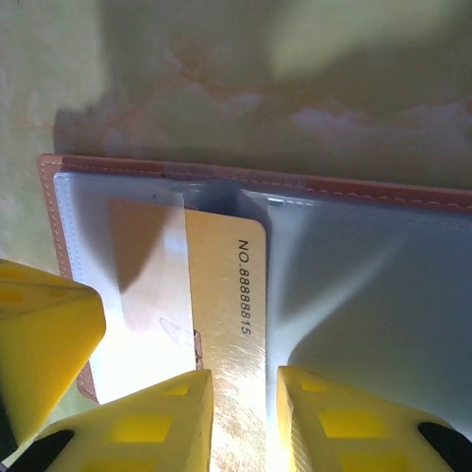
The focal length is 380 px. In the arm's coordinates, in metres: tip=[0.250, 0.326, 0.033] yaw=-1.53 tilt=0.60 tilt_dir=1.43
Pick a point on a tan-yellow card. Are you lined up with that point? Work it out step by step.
Tan-yellow card: pixel (220, 285)
Spot straight below the gripper: (275, 353)
Offset right in the picture ≈ -0.016 m
Offset up in the picture ≈ 0.018 m
Picture right, in the arm's axes = (cos(yaw), sin(yaw)) = (cos(-1.53), sin(-1.53)) = (0.041, -0.999)
Picture up, in the arm's axes = (-sin(yaw), cos(yaw)) = (0.999, 0.041)
Move = offset right * picture right + offset up * picture up = -0.016 * (0.041, -0.999) + 0.018 * (0.999, 0.041) = (0.017, 0.017) m
New position = tip + move = (0.250, 0.326) + (0.017, 0.017) = (0.267, 0.343) m
Length of the move = sqrt(0.017^2 + 0.017^2) = 0.024 m
Lined up (within 0.02 m)? 0.024 >= 0.02, so no
